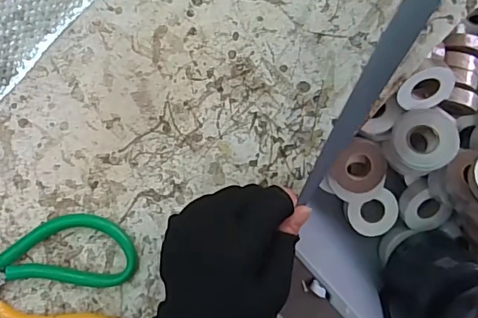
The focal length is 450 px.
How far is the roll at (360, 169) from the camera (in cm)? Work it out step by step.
Endpoints: (328, 172), (386, 172)
Real span ~ 9.0 cm
Apparent span = 386 - 328 = 58 px
Distance from the camera = focal length * real span / apparent span = 450 * 9.0 / 58 = 69.8 cm
